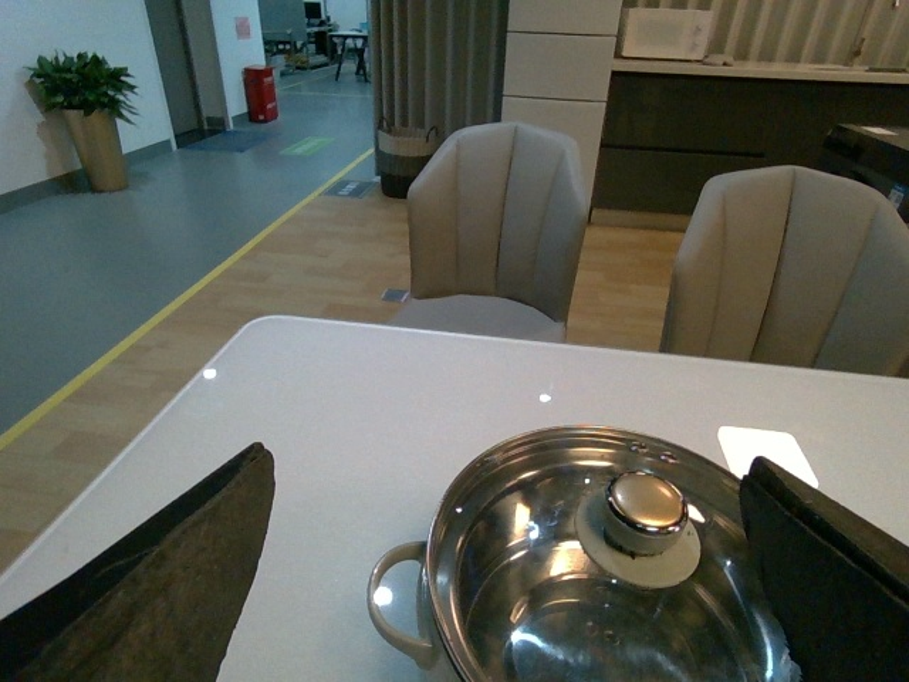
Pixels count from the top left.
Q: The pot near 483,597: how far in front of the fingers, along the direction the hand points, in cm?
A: To be level with the pot near 483,597, the gripper must still advance 16.7 centimeters.
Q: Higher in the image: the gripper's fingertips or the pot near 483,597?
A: The gripper's fingertips are higher in the image.
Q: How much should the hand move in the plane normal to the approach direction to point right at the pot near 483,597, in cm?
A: To line the gripper up with the pot near 483,597 in its own frame, it should move 1.2 centimeters to the right and 26.3 centimeters down.
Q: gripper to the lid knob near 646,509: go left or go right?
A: To line up with the lid knob near 646,509, the gripper must shift right.
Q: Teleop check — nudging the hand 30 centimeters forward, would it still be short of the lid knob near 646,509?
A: no
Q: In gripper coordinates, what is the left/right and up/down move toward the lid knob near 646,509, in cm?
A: To line the gripper up with the lid knob near 646,509 in its own frame, it should move 9.5 centimeters to the right and 15.5 centimeters down.
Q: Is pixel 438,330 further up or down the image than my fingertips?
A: In the image, pixel 438,330 appears further up.
